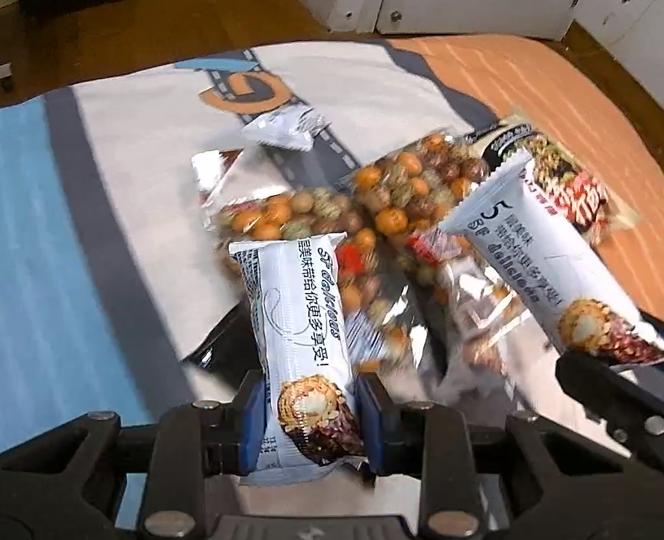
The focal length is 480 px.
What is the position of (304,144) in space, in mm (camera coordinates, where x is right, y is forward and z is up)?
(-17, 312, 82)

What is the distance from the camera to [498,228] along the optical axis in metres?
0.179

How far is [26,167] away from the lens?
32.2 cm

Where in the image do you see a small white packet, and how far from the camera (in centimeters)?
[286, 126], 31.4 centimeters

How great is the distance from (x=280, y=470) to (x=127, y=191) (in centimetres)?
25.8

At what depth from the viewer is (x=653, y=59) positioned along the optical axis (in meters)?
1.284

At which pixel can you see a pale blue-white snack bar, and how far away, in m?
(302, 325), 0.159 m

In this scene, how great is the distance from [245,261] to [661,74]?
68.62 inches

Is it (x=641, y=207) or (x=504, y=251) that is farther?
(x=641, y=207)

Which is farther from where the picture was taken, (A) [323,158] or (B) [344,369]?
(A) [323,158]

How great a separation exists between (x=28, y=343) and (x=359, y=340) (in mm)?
203

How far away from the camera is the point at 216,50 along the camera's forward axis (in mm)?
1147

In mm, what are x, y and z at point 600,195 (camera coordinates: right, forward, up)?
(209, 332, 58)

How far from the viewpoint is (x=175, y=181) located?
338mm

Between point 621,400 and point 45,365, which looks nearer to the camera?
point 621,400

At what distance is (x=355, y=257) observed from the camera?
0.960 ft

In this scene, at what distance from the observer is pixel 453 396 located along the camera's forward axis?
28.0 cm

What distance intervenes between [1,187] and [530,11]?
1.692 m

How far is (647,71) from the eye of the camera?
132.9cm
